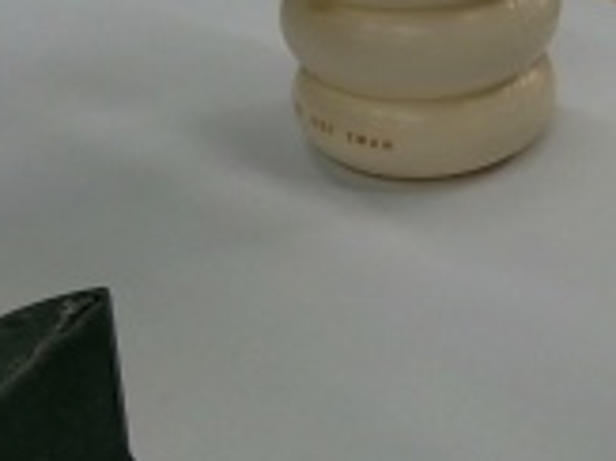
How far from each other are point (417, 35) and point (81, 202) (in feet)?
0.464

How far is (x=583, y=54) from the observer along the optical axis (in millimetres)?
374

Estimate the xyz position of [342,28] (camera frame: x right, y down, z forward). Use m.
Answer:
(0.012, -0.066, 0.274)

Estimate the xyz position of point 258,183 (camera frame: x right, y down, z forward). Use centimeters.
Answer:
(-1.7, -1.8, 31.8)

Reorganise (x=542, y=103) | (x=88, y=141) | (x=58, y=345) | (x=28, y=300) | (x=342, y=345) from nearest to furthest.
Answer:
(x=58, y=345) → (x=342, y=345) → (x=28, y=300) → (x=542, y=103) → (x=88, y=141)

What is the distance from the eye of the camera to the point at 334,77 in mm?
288

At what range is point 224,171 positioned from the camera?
328mm

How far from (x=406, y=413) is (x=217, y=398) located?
0.052m

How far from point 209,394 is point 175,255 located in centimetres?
7.0

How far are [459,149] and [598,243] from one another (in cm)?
6.0

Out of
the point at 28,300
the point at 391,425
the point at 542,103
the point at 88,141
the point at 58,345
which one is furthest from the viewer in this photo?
the point at 88,141

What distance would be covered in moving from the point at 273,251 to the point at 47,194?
102 mm

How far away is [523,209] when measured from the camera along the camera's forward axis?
28.2 cm

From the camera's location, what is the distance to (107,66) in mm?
426

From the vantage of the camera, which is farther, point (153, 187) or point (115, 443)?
point (153, 187)

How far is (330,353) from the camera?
0.237m

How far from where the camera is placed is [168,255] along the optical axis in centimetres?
28.7

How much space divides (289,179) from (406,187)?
0.046 meters

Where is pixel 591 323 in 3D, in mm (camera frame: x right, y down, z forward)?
(83, 27, 230)

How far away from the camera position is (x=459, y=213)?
28.4cm

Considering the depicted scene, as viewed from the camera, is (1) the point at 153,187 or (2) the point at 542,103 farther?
(1) the point at 153,187

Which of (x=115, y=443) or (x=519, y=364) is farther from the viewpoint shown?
(x=519, y=364)

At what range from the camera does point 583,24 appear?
0.404 metres
